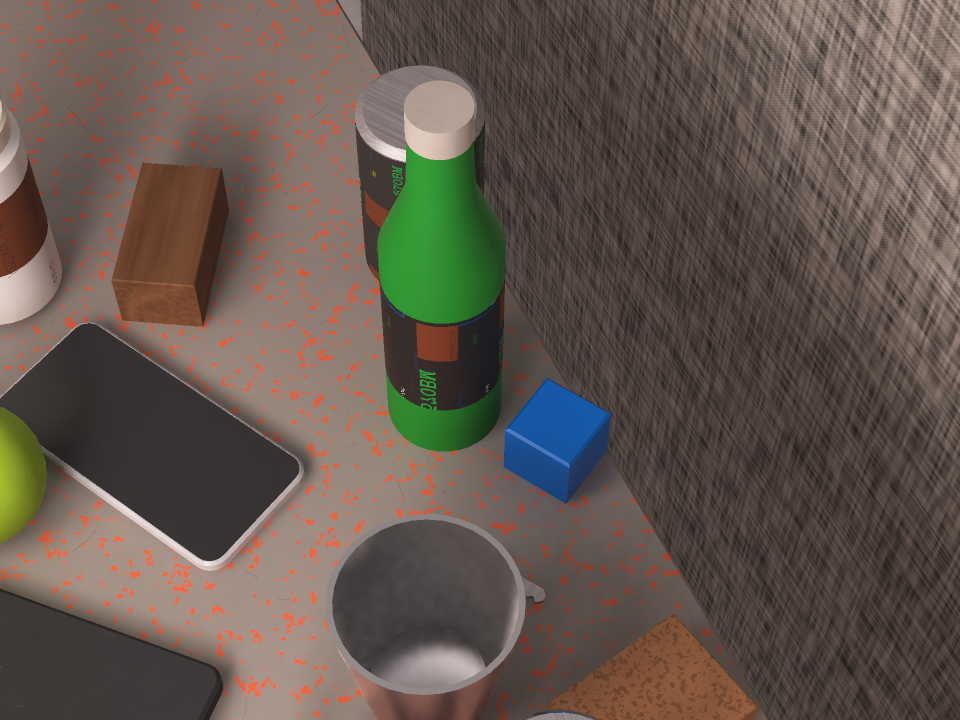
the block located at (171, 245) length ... 3.5 inches.
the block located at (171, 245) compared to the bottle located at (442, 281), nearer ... The bottle.
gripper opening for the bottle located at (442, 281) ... 2.3 inches.
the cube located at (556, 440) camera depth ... 34.6 inches.
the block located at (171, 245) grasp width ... 2.1 inches.
